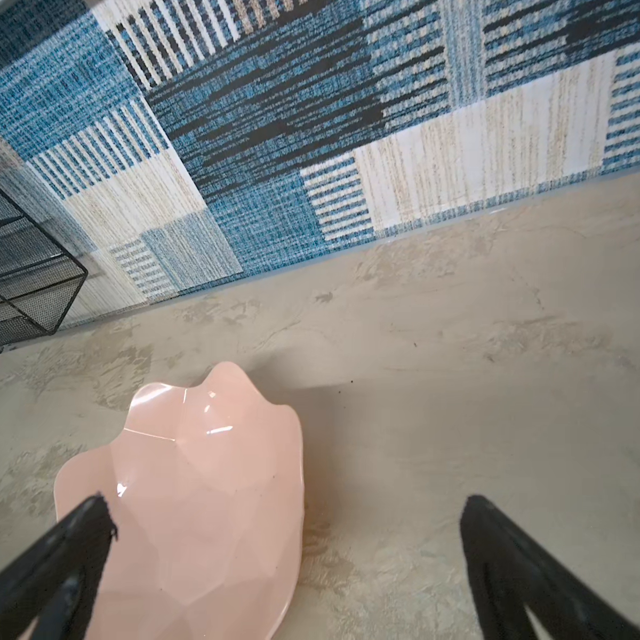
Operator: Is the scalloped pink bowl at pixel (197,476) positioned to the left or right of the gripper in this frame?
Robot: left
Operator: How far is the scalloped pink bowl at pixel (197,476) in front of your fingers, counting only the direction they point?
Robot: 18.4 centimetres
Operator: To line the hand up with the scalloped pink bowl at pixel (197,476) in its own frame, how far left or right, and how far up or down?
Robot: left 8.8 centimetres; down 19.7 centimetres
